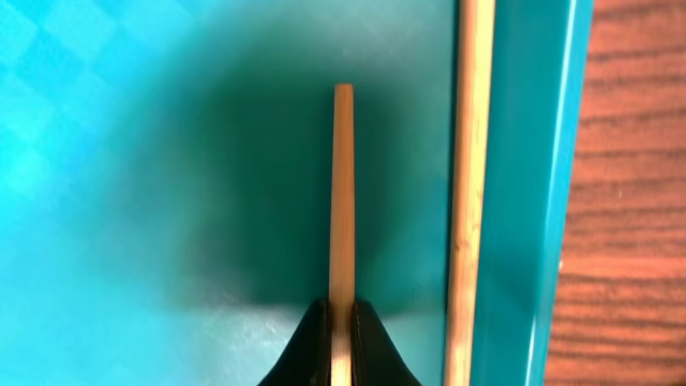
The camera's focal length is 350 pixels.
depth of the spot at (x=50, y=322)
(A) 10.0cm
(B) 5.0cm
(A) 10.0cm
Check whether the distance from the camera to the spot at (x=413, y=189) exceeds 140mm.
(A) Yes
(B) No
(B) No
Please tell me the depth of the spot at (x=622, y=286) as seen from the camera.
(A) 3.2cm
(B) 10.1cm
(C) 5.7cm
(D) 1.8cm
(B) 10.1cm
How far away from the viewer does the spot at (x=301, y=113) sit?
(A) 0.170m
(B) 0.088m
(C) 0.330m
(B) 0.088m
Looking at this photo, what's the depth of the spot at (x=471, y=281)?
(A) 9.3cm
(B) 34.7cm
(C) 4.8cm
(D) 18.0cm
(A) 9.3cm
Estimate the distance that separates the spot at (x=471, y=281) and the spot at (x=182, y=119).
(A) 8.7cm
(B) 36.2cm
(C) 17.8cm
(A) 8.7cm
